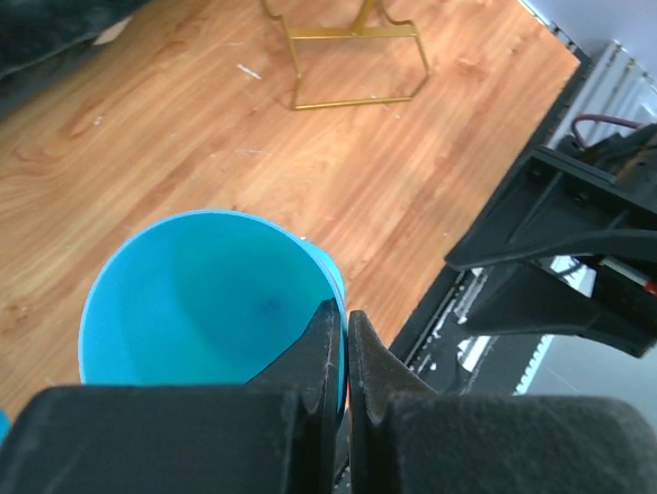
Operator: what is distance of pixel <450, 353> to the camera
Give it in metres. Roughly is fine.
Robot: 0.46 m
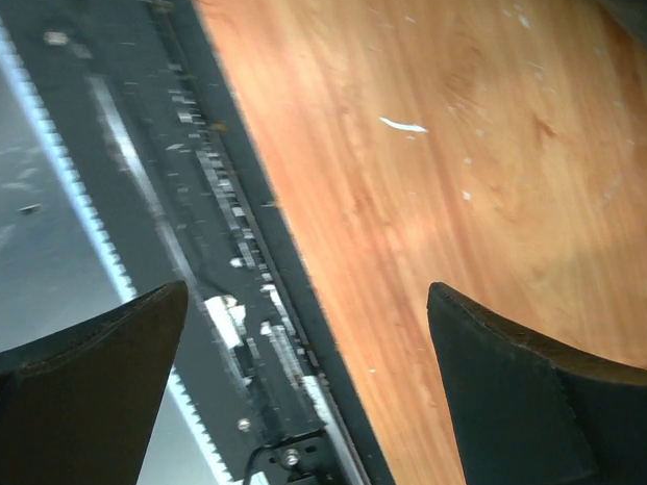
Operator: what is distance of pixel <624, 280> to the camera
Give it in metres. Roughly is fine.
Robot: 0.31 m
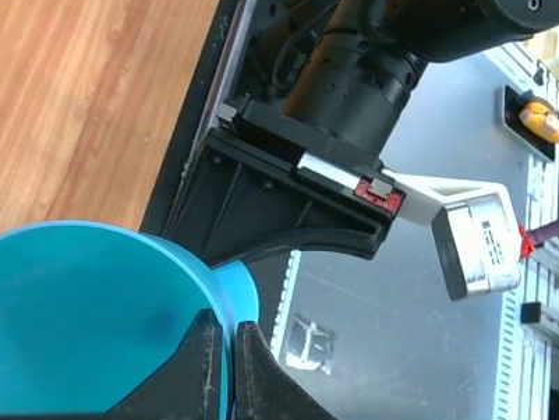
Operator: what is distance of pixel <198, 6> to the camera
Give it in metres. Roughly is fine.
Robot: 0.52 m
